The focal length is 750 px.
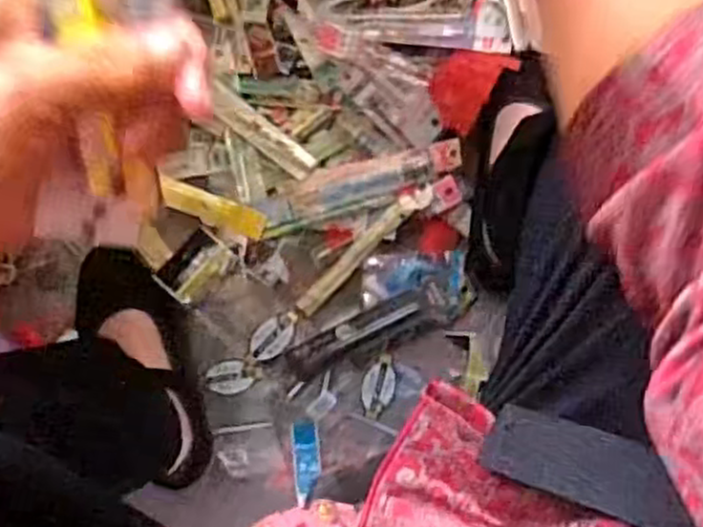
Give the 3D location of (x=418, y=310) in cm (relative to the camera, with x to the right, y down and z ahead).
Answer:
(6.3, 4.4, 70.2)

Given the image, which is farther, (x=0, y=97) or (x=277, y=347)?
(x=277, y=347)

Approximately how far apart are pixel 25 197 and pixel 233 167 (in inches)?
17.89

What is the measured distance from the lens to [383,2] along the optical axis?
716mm

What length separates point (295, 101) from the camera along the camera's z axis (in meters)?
0.717

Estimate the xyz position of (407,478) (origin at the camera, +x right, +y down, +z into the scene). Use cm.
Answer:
(2.6, 10.2, 35.3)

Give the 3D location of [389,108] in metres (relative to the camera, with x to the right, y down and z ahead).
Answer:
(0.035, -0.144, 0.698)

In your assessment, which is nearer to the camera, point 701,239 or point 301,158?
point 701,239

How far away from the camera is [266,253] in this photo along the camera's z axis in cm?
72.4

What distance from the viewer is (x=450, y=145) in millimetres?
692

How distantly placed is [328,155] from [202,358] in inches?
8.94

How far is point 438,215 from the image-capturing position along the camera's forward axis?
69.6cm

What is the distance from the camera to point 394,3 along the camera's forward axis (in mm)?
716

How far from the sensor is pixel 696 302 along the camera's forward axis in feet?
0.733

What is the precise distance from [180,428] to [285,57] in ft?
1.146

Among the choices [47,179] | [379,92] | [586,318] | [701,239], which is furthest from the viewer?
[379,92]

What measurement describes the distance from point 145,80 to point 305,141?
0.485 meters

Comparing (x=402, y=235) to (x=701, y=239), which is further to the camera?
(x=402, y=235)

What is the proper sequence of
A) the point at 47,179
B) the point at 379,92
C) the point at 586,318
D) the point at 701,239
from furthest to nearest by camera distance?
the point at 379,92 → the point at 586,318 → the point at 47,179 → the point at 701,239

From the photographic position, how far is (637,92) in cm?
21.5

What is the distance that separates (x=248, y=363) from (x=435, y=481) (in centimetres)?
38.6

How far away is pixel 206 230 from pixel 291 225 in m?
0.079

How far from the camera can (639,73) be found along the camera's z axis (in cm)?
21.3
